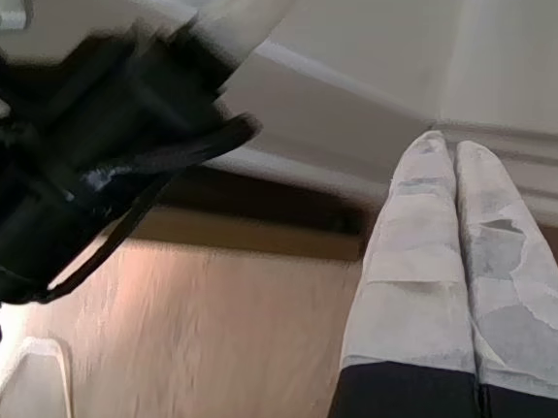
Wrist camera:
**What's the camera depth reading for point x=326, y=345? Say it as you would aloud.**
One hundred six centimetres.

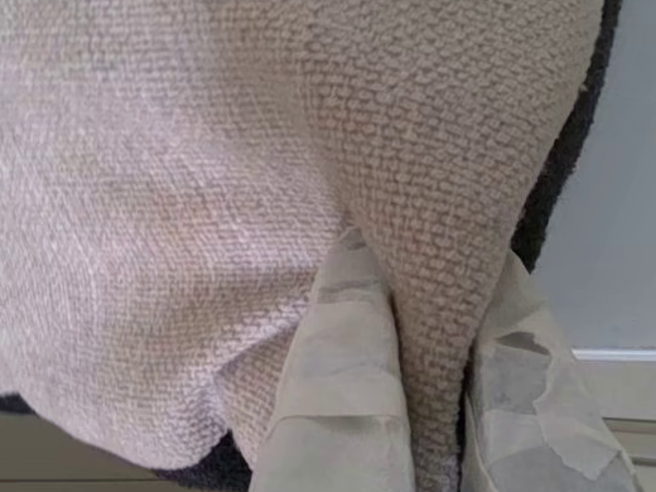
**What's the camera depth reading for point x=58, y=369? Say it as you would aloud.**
Seventeen centimetres.

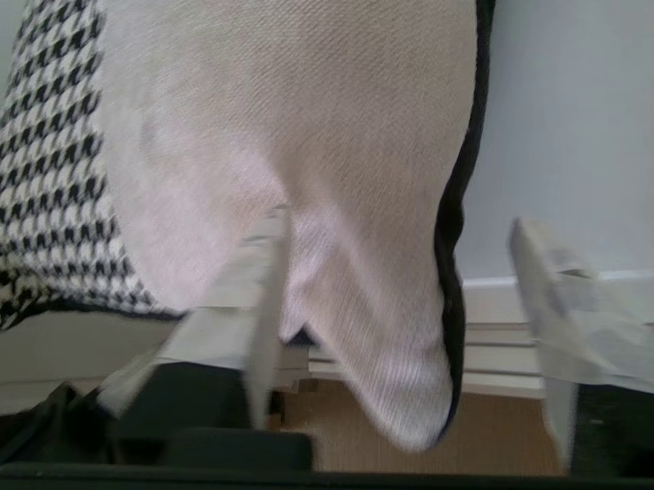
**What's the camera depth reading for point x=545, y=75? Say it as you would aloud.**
Sixty-six centimetres.

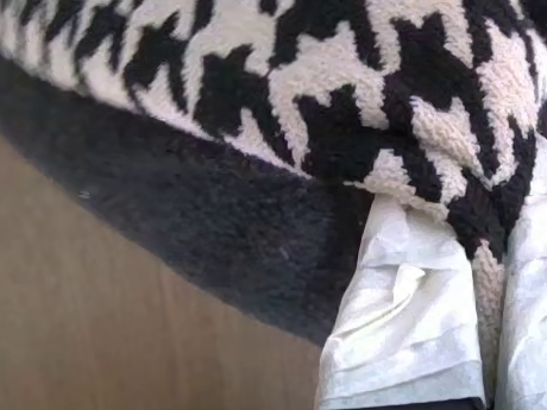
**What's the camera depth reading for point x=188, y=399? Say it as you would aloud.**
Sixty-five centimetres.

